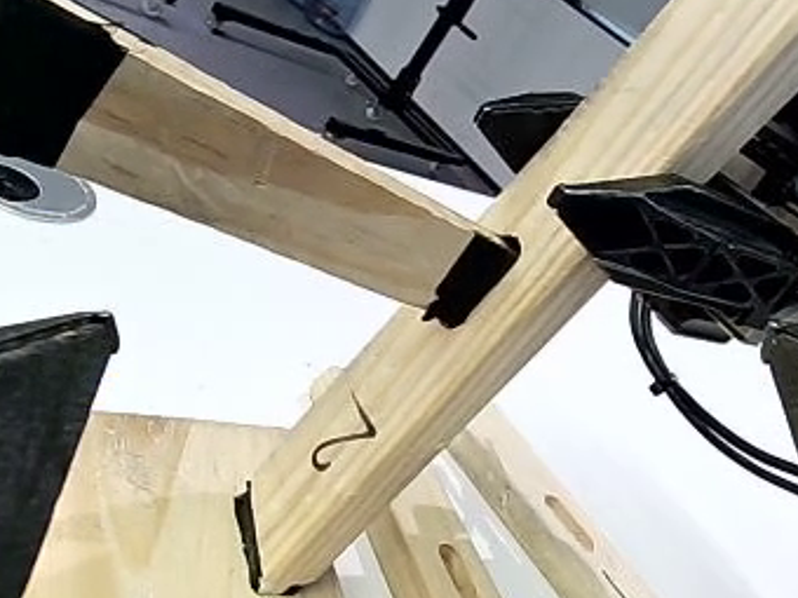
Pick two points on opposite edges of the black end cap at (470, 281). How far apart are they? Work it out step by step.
Actual size ≈ 3.0 cm
Edge pixels: (442, 322), (501, 238)
Size in the image = √((501 − 442)² + (322 − 238)²) = 103 px
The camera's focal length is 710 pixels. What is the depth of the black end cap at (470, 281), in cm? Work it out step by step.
Distance from the camera = focal length × actual size ÷ size in the image = 710 × 3.0 ÷ 103 = 20.7 cm
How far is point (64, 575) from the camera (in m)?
0.184
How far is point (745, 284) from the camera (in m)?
0.196
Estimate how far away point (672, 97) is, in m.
0.187
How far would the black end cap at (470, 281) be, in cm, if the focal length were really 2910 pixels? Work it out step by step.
Distance from the camera = focal length × actual size ÷ size in the image = 2910 × 3.0 ÷ 103 = 84.8 cm
